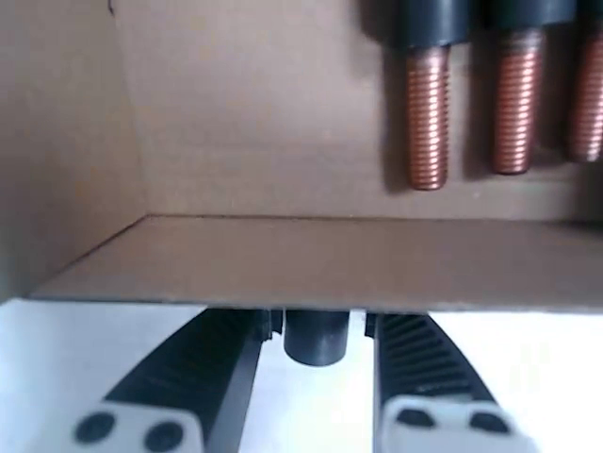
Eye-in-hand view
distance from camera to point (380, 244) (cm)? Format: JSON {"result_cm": 10.5}
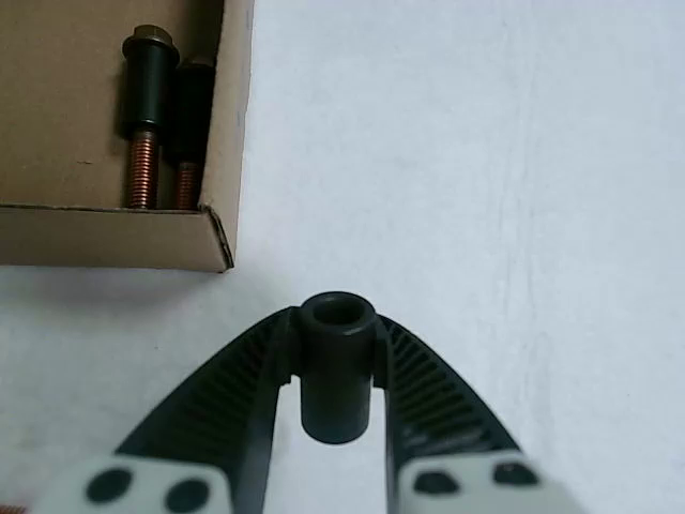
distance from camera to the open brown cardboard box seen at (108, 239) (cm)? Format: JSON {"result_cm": 15.3}
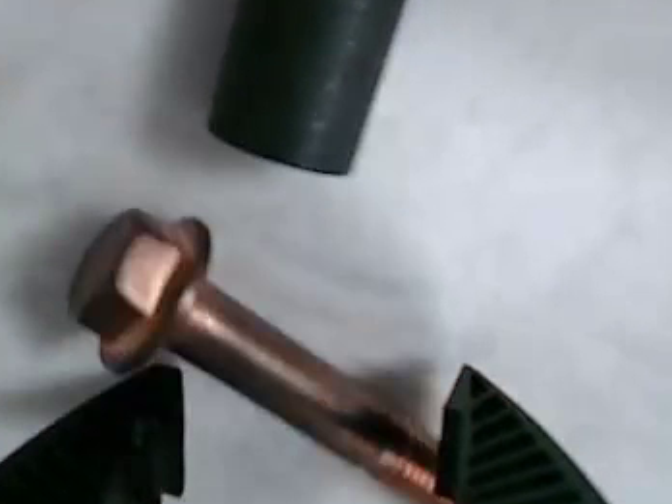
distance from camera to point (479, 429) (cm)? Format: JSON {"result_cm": 11.5}
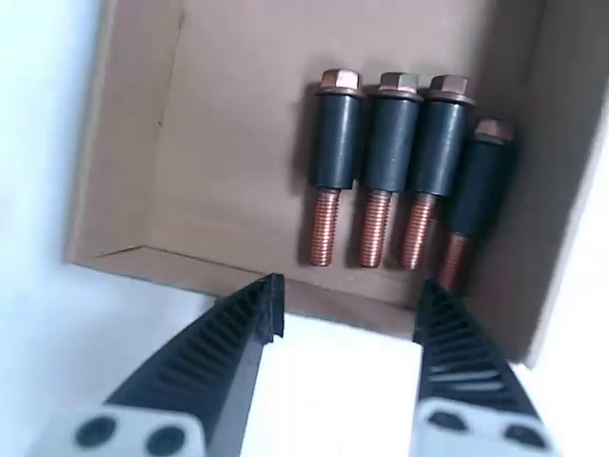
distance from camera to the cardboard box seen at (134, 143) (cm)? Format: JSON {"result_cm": 16.3}
